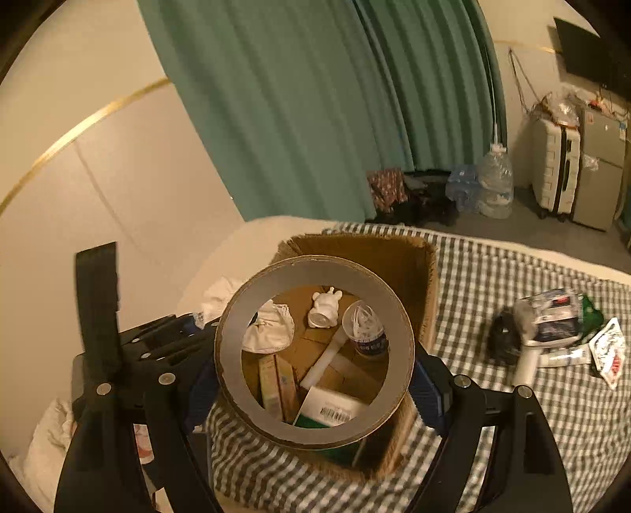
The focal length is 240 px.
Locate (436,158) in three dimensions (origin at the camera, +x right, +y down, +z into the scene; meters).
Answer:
(1.016, -0.883, 1.702)

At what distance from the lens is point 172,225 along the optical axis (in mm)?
568

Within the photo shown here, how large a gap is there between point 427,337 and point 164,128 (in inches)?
28.38

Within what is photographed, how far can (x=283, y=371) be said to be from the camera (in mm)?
315

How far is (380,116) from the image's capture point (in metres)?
1.484

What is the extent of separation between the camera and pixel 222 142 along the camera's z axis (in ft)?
2.306

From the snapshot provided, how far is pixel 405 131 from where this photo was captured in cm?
163.5

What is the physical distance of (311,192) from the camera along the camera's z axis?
3.405 feet

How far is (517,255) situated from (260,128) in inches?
34.47

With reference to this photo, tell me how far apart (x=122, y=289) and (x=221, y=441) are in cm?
42.2

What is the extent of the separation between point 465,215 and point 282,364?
58.02 inches

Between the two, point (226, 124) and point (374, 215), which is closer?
point (226, 124)

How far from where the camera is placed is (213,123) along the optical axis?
2.151ft

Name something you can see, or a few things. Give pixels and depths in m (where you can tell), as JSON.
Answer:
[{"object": "plastic bottle", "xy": [365, 327], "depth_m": 0.299}, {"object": "grey checked cover", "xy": [513, 276], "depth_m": 0.314}, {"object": "cloth", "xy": [270, 325]}, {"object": "white figurine", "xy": [325, 307], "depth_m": 0.385}, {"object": "white tube", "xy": [323, 361], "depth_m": 0.356}]

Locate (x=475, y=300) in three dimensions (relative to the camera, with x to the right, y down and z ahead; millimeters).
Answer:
(260, 57, 327)

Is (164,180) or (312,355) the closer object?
(312,355)

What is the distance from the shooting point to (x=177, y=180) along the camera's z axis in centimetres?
55.3
